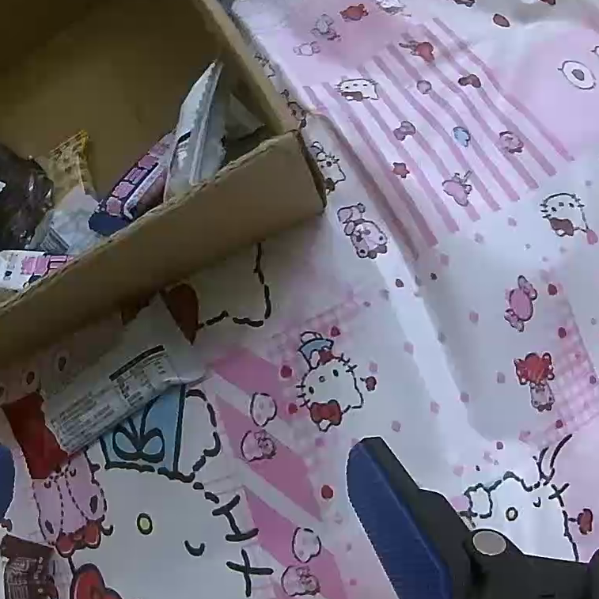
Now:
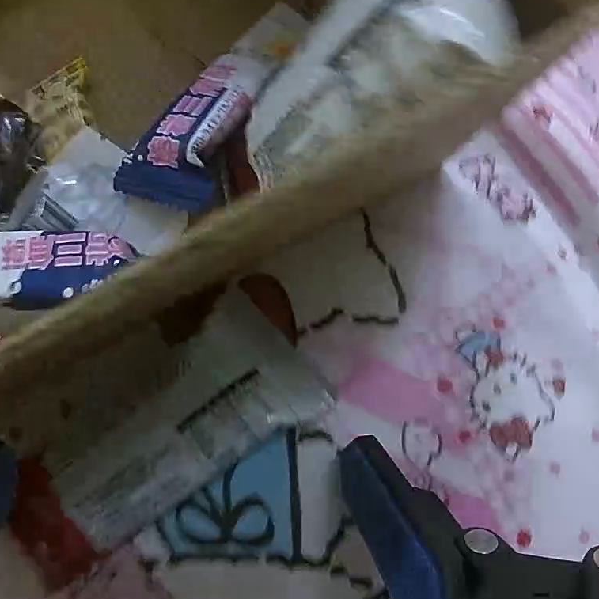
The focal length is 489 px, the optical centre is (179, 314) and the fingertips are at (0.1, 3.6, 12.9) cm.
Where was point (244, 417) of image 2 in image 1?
[148, 375]
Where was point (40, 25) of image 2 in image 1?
[62, 100]
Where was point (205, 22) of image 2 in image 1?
[167, 104]
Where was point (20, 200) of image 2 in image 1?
[37, 230]
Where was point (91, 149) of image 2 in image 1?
[79, 199]
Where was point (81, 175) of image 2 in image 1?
[72, 216]
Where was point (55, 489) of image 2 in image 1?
[43, 410]
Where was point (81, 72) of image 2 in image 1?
[83, 141]
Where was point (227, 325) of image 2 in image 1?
[149, 316]
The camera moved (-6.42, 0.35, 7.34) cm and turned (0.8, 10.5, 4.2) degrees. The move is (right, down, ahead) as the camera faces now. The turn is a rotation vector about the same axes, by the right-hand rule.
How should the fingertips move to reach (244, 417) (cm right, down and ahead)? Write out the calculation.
In image 1: (148, 375)
Lens distortion: small
Corrected for the turn = (148, 375) rotated by (-0.8, -10.5, -4.2) degrees = (61, 389)
Shift in x = 61 − 244 = -183 px
Pixels from centre = 61 − 179 = -118 px
Depth = (focal length × move right − pixels from centre × move ahead) / shift = (489 × (-6.42) − (-118) × 7.34) / (-183) = (-3139.38 − (-866.12)) / (-183) = -2273.26 / (-183) = 12.4 cm
Right of the camera = (x − centre x) × depth / focal length = (244 − 179) × 12.4 / 489 = 1.6 cm
Down from the camera = (y − centre y) × depth / focal length = (417 − 314) × 12.4 / 489 = 2.6 cm
Offset = (right, down, depth) − fingertips = (1.6, 2.6, 12.4) − (0.1, 3.6, 12.9) = (1.5, -1.0, -0.5) cm
Between the fingers? maybe
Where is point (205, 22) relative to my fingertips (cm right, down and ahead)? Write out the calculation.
In image 1: (167, 104)
Lens distortion: noticeable, but triangulation still works here
Corrected for the turn = (167, 104) rotated by (-0.8, -10.5, -4.2) degrees = (61, 112)
Shift in x = 61 − 205 = -144 px
Pixels from centre = 61 − 179 = -118 px
Depth = (focal length × move right − pixels from centre × move ahead) / shift = (489 × (-6.42) − (-118) × 7.34) / (-144) = (-3139.38 − (-866.12)) / (-144) = -2273.26 / (-144) = 15.8 cm
Right of the camera ≈ 1.0 cm
Down from the camera ≈ -10.8 cm
Offset = (right, down, depth) − fingertips = (1.0, -10.8, 15.8) − (0.1, 3.6, 12.9) = (0.9, -14.4, 2.9) cm
Between the fingers? no
